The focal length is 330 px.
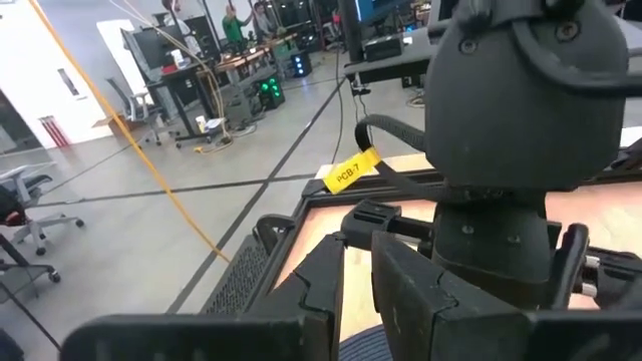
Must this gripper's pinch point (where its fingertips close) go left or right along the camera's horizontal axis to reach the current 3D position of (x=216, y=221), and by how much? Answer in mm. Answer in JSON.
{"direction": "left", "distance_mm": 812}

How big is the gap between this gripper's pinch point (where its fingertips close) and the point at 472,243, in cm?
7.2

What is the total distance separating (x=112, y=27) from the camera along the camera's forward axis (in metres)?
4.40

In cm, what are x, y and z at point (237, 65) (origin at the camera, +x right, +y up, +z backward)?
(-117.2, 160.3, -439.8)

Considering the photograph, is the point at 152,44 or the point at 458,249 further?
the point at 152,44

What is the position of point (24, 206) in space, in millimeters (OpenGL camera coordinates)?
(-2404, -180, -2585)

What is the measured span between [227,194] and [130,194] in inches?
51.86

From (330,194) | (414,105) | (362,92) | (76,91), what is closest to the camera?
(330,194)

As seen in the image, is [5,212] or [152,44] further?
[152,44]

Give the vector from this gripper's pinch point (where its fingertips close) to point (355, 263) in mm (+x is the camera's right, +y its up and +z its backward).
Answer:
(36, -96, -361)

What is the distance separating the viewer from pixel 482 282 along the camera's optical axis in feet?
0.47

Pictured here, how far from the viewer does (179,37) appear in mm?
4033

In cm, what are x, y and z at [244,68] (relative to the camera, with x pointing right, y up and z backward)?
(-115.7, 167.9, -472.8)

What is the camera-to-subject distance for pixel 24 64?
4774mm

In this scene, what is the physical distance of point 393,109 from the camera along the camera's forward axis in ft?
11.13

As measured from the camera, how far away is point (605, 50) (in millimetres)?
95

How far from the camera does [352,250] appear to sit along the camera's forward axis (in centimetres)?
49.9

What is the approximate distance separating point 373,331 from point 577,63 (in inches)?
13.12

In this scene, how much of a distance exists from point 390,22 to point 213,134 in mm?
3578

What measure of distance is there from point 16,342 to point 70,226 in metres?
1.51

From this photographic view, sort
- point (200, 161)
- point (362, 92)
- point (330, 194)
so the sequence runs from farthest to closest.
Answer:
point (200, 161) > point (362, 92) > point (330, 194)

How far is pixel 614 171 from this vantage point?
464mm

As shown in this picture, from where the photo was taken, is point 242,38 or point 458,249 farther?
point 242,38

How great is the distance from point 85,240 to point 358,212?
3.24 meters

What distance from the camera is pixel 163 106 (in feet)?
14.85

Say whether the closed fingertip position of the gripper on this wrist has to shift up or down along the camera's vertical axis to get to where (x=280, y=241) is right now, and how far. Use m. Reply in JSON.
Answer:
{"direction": "down", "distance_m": 0.075}

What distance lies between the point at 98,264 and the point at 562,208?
276.2 cm
